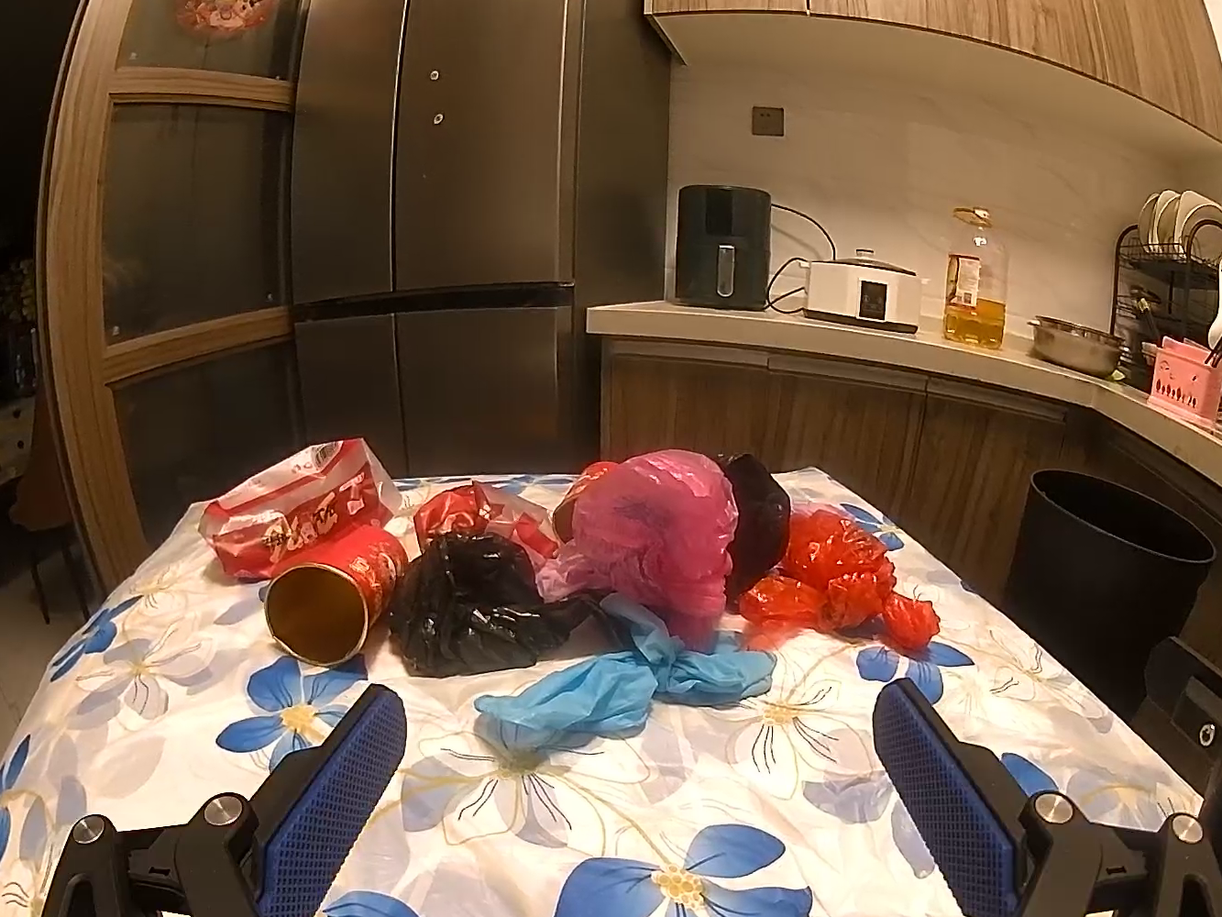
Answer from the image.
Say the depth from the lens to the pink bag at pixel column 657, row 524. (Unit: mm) I'd say 285 millimeters.
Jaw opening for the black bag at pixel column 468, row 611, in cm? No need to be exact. Maybe 9 centimeters.
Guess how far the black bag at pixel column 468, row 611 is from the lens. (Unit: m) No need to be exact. Maybe 0.30 meters.
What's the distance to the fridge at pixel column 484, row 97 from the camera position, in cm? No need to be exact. Maybe 76 centimeters.
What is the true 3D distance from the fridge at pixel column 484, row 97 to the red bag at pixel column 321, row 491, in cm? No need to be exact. I'd say 83 centimeters.
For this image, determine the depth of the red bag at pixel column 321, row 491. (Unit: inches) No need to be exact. Close to 15 inches.
